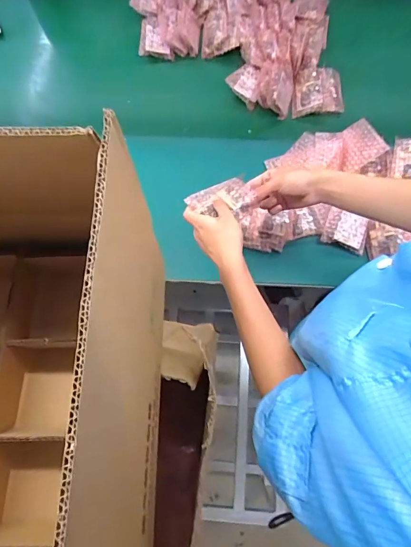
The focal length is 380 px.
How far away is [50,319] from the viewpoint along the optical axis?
54.5 cm

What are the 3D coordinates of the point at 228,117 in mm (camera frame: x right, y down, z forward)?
(57, -397, 958)

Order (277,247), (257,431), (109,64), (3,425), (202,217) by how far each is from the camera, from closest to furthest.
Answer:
(257,431) → (3,425) → (202,217) → (277,247) → (109,64)

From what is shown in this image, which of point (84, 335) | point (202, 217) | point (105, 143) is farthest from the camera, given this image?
point (202, 217)

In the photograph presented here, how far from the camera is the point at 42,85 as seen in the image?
3.305ft

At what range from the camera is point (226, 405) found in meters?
1.382

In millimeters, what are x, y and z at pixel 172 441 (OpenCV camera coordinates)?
(-74, 382, 857)

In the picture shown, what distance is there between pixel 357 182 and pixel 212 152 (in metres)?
0.417

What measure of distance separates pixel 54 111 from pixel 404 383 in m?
1.108

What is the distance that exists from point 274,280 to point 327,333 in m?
0.433

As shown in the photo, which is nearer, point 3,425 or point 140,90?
point 3,425

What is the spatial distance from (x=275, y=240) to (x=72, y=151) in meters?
0.568

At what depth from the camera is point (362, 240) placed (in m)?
0.800

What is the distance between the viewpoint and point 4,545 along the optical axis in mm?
419

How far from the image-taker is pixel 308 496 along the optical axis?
314 mm

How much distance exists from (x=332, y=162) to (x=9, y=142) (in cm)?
72.1

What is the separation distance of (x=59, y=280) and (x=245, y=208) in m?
0.310

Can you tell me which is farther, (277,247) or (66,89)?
(66,89)

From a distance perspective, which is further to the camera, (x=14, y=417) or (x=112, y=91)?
(x=112, y=91)

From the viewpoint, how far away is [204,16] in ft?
3.362

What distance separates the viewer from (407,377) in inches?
9.72

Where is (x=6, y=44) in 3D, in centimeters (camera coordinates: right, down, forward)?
(-57.4, -66.2, 108.8)

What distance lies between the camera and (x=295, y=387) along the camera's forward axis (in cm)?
40.8
